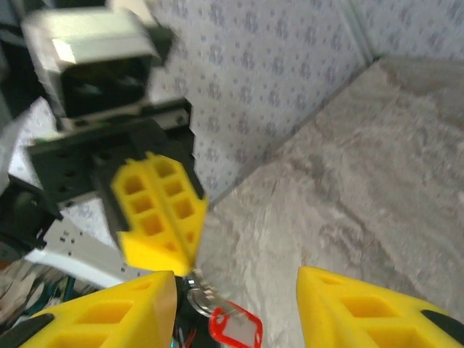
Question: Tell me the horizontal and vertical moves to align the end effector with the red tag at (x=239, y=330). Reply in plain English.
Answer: The move is 0.003 m right and 0.078 m down.

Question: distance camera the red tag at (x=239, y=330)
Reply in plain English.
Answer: I'd estimate 0.162 m.

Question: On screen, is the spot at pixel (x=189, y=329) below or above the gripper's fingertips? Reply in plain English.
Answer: The spot at pixel (x=189, y=329) appears below the gripper's fingertips in the picture.

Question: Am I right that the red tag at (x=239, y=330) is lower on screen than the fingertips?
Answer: Yes.

